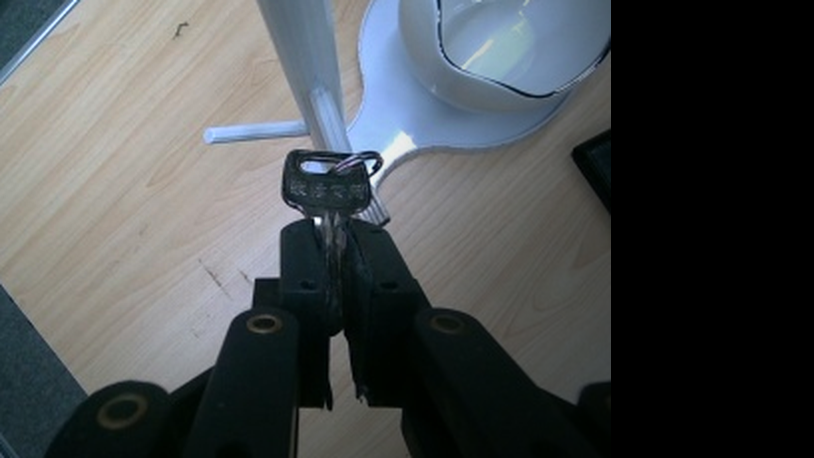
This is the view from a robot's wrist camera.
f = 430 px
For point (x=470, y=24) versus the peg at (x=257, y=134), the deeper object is point (x=470, y=24).
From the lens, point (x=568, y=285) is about 12.7 in away.
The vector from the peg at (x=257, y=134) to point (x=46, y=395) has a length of 43.9 in.
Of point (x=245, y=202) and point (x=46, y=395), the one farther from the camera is point (x=46, y=395).
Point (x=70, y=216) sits 14.8 in from the camera.
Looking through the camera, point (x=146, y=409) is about 2.2 in away.
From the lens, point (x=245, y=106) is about 14.4 in away.
